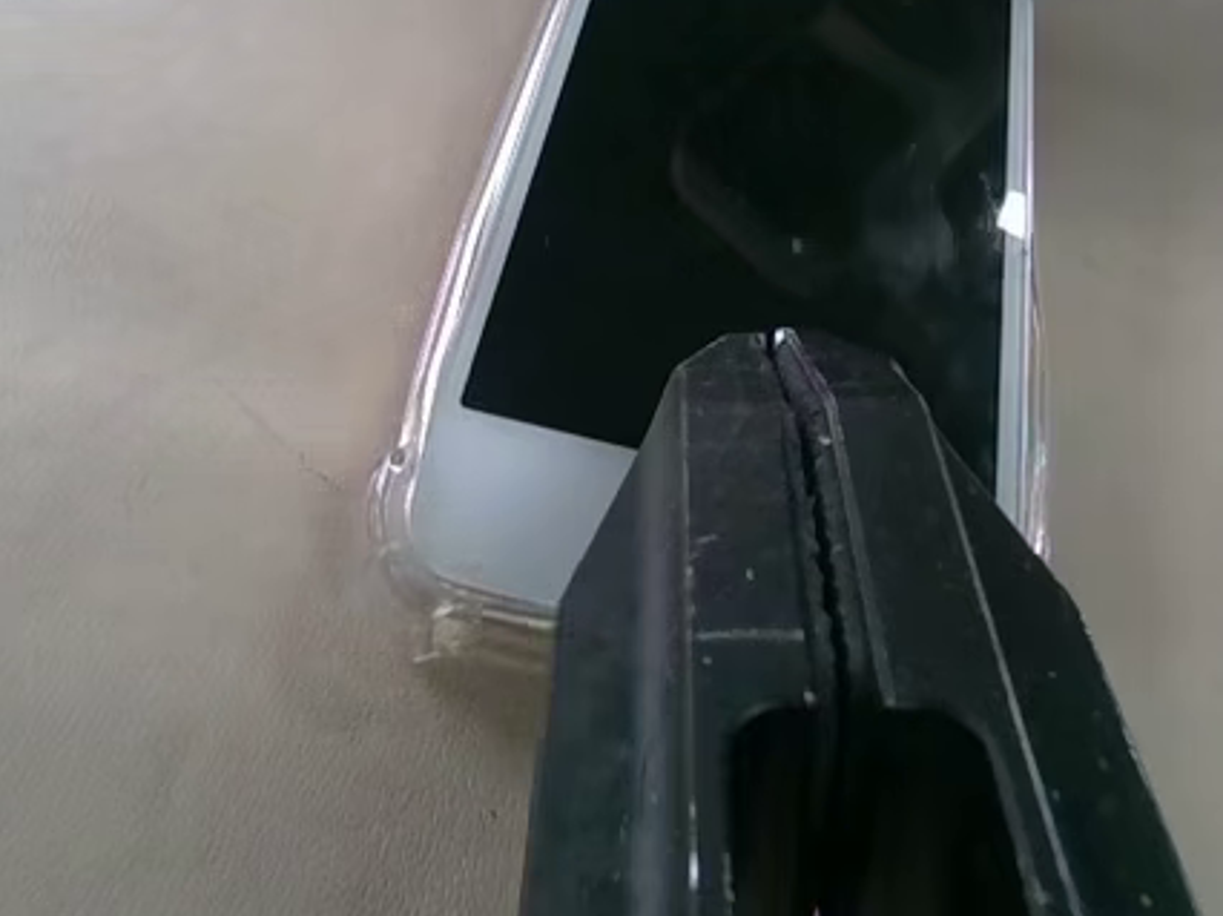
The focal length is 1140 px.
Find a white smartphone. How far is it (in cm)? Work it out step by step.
Pixel: (802, 179)
Edge pixels: (493, 150), (1028, 333)
Span in the image = √((1028 − 493)² + (333 − 150)²) = 565 px
Real span ≈ 6.0 cm
Distance from the camera = focal length × real span ÷ span in the image = 1140 × 6.0 ÷ 565 = 12.1 cm
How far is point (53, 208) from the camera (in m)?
0.115
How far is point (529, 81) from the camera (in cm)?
12.6
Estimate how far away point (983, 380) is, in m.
0.114
